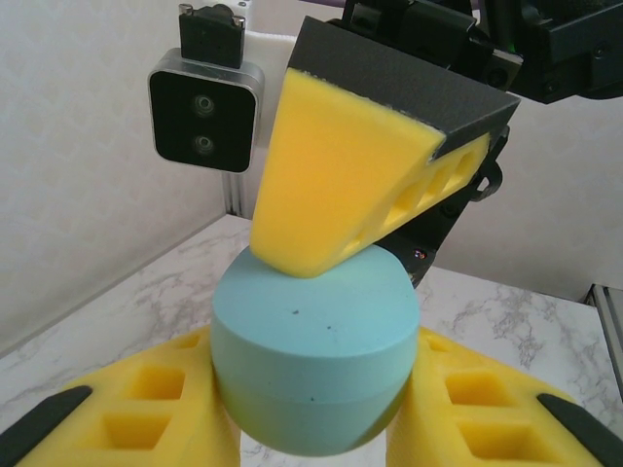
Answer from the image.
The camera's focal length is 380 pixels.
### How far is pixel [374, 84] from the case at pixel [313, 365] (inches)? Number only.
2.1

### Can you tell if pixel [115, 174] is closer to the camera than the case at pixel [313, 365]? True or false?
false

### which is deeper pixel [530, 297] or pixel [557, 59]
pixel [530, 297]

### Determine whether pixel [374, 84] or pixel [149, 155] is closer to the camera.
pixel [374, 84]

